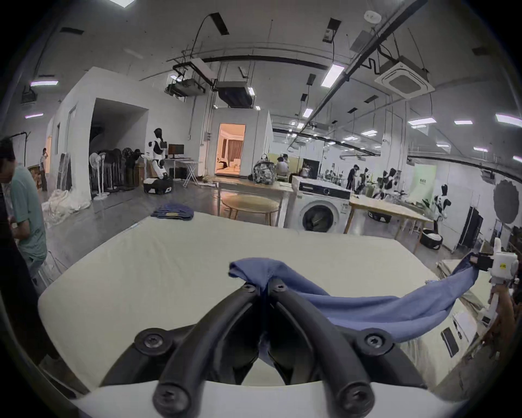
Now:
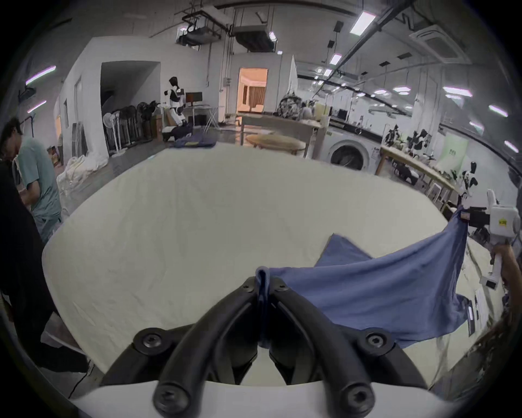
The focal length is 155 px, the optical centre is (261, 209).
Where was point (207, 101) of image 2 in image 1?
[188, 154]
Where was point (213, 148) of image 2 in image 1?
[191, 219]
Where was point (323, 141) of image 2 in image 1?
[295, 204]
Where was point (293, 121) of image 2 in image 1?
[266, 186]
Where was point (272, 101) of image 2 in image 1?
[249, 156]
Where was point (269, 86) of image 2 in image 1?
[246, 140]
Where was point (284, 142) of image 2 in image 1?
[258, 204]
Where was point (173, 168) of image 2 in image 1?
[155, 243]
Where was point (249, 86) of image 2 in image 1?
[228, 140]
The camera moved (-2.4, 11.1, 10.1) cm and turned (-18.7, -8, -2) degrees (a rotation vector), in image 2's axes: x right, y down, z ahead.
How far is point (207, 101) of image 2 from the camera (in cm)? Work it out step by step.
Match in image 1: (188, 154)
Lens distortion: too large to triangulate
Estimated depth ≈ 470.1 cm
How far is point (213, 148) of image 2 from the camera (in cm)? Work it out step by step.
Match in image 1: (191, 219)
Lens distortion: too large to triangulate
Estimated depth ≈ 85.6 cm
